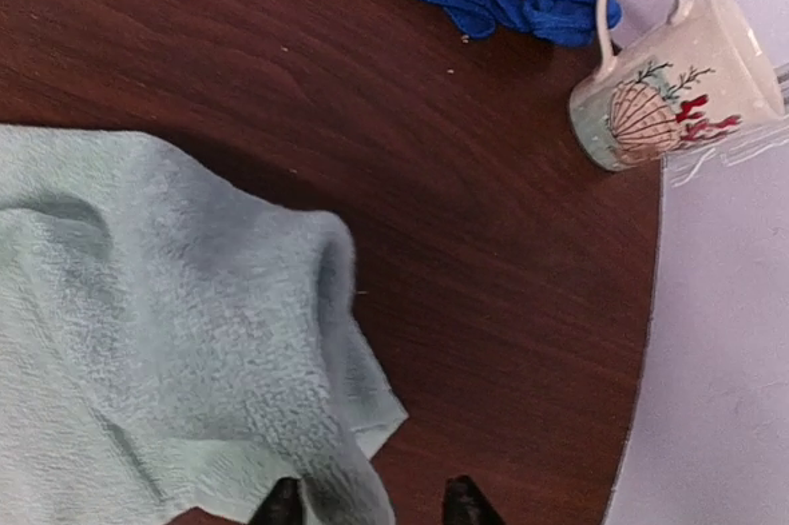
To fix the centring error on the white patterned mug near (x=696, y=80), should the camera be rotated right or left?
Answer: Right
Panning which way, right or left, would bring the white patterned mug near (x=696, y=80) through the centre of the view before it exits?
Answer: Right
